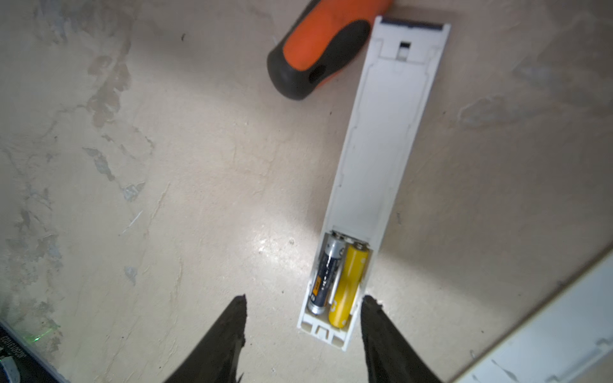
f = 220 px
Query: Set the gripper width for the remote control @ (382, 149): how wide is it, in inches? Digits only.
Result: 1.1
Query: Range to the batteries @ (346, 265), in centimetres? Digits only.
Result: 10.9
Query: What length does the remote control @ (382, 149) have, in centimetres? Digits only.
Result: 15.0
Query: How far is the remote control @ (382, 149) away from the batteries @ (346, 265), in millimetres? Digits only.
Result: 56
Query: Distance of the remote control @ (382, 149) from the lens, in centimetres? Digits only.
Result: 9.7
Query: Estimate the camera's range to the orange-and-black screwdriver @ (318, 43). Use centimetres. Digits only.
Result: 9.4
